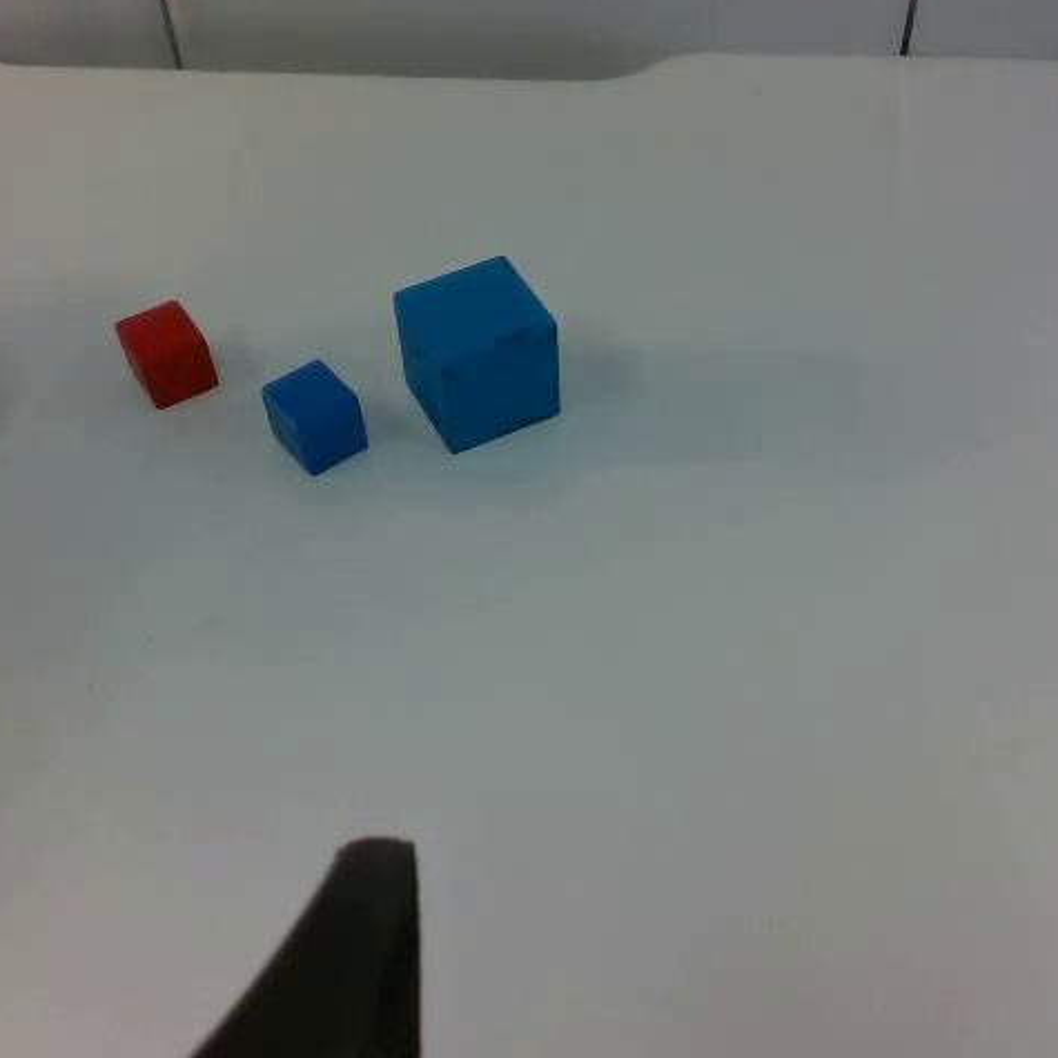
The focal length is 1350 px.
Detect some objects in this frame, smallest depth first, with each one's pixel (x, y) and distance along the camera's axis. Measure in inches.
small blue cube: [479, 346], 20.2 in
small blue cube: [310, 410], 20.8 in
red cube: [161, 344], 22.0 in

